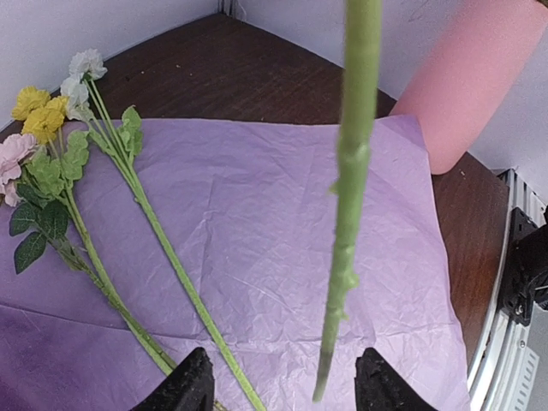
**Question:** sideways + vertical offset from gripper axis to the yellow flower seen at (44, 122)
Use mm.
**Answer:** left 315 and up 81

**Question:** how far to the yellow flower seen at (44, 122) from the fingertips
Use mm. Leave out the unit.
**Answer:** 403

